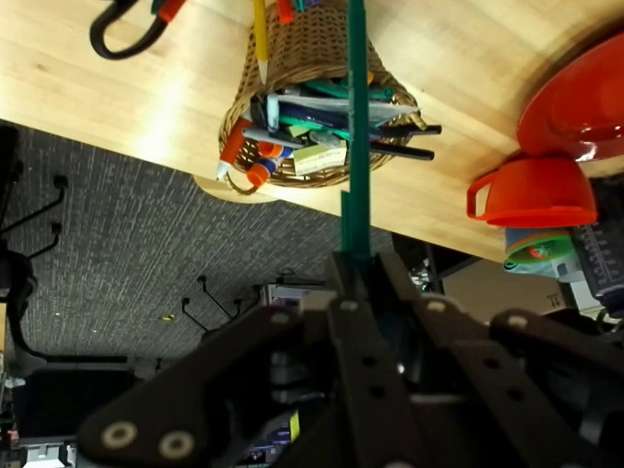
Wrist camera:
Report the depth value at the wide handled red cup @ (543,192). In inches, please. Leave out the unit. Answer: 25.5
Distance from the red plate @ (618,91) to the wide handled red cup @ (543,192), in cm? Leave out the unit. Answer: 14.1
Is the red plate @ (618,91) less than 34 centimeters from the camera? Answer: no
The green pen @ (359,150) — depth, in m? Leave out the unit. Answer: 0.169
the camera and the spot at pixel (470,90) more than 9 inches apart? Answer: yes
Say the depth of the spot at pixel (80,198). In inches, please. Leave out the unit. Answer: 96.3
